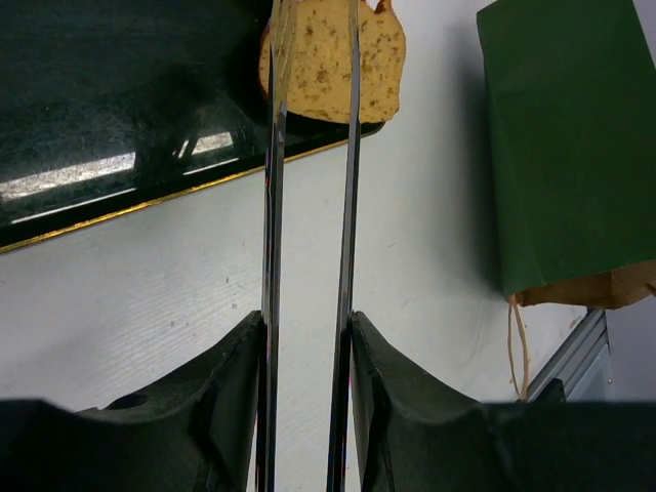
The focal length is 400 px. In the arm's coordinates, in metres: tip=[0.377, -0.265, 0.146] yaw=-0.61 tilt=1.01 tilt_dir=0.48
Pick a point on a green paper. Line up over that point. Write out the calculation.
Green paper: at (570, 72)
Where the gripper would land: (194, 288)
Error right in the image ≈ 0.254 m
Error up in the image ≈ 0.168 m
Image right, in the arm's axes = (cos(yaw), sin(yaw)) = (cos(-0.61), sin(-0.61)) = (0.820, -0.573)
Image up, in the arm's axes = (-sin(yaw), cos(yaw)) = (0.573, 0.820)
Move = error right × image right + error up × image up = 0.254 × (0.820, -0.573) + 0.168 × (0.573, 0.820) = (0.305, -0.008) m
New position = tip + move = (0.377, -0.265) + (0.305, -0.008) = (0.682, -0.273) m
Length of the move = √(0.305² + (-0.008)²) = 0.305 m
Lined up already (within 0.02 m)? 0.305 ≥ 0.02, so no
